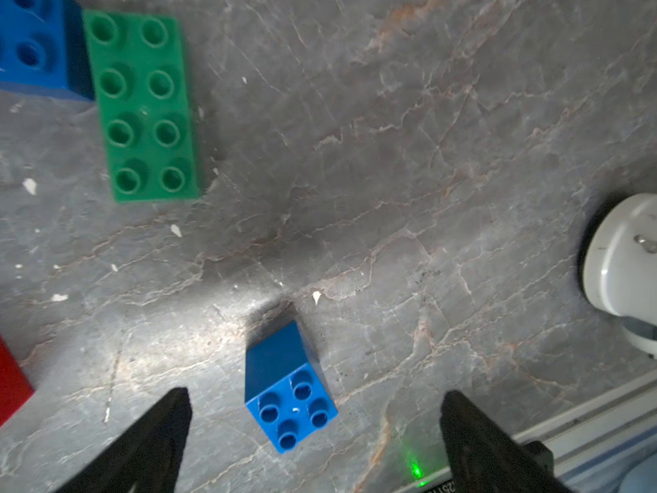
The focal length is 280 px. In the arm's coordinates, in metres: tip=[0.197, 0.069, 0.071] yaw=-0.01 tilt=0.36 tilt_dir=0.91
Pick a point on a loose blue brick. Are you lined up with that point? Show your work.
Loose blue brick: at (290, 391)
Spot straight below the gripper: (302, 338)
Gap right in the image ≈ -0.007 m
Gap up in the image ≈ -0.016 m
Image right, in the arm's axes = (cos(yaw), sin(yaw)) = (cos(-0.01), sin(-0.01)) = (1.000, -0.010)
Image up, in the arm's axes = (-sin(yaw), cos(yaw)) = (0.010, 1.000)
Move = gap right × image right + gap up × image up = -0.007 × (1.000, -0.010) + (-0.016) × (0.010, 1.000) = (-0.007, -0.016) m
Goal = tip + move = (0.197, 0.069) + (-0.007, -0.016) = (0.190, 0.053) m
Distance to move = √((-0.007)² + (-0.016)²) = 0.017 m
Lined up (within 0.02 m)? 0.017 < 0.02, so yes
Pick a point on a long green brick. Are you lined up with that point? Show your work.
Long green brick: at (146, 107)
Spot straight below the gripper: (302, 338)
Gap right in the image ≈ -0.060 m
Gap up in the image ≈ 0.094 m
Image right, in the arm's axes = (cos(yaw), sin(yaw)) = (cos(-0.01), sin(-0.01)) = (1.000, -0.010)
Image up, in the arm's axes = (-sin(yaw), cos(yaw)) = (0.010, 1.000)
Move = gap right × image right + gap up × image up = -0.060 × (1.000, -0.010) + 0.094 × (0.010, 1.000) = (-0.059, 0.095) m
Goal = tip + move = (0.197, 0.069) + (-0.059, 0.095) = (0.138, 0.164) m
Distance to move = √((-0.059)² + 0.095²) = 0.112 m
Lined up (within 0.02 m)? 0.112 ≥ 0.02, so no
